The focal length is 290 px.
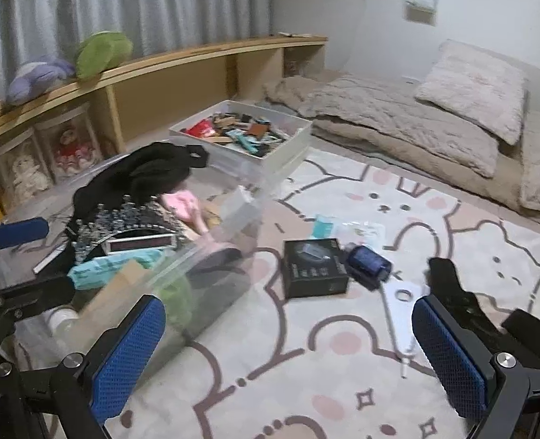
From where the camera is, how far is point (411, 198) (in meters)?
0.669

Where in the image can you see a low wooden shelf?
(174, 72)

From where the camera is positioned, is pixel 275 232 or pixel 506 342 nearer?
pixel 506 342

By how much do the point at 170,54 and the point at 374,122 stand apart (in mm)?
638

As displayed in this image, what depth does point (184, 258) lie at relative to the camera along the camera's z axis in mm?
273

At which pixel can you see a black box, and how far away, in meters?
(316, 272), 0.455 meters

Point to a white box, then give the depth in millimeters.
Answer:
(283, 153), 699 millimeters

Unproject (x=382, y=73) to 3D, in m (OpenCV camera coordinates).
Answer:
(0.493, -0.652, 1.111)

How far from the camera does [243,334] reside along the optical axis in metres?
0.414

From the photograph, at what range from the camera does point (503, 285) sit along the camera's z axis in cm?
42.9

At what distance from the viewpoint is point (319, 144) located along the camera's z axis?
0.904 meters

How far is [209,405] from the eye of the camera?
31.7cm

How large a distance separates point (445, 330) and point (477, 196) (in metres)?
0.803

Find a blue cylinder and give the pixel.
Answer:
(368, 258)

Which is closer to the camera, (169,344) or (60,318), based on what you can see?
(60,318)

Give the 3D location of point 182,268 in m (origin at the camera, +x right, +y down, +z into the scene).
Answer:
(-0.085, 0.048, 0.273)

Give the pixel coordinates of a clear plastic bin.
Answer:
[231,220]

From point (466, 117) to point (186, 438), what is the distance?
1058 millimetres

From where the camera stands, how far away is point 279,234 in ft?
1.972

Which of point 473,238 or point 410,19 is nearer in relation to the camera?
point 473,238

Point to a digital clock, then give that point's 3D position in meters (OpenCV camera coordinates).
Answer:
[142, 244], at (-0.156, 0.031, 0.331)

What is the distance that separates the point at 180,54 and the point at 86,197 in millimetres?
553

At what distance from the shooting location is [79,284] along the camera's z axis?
0.275 m
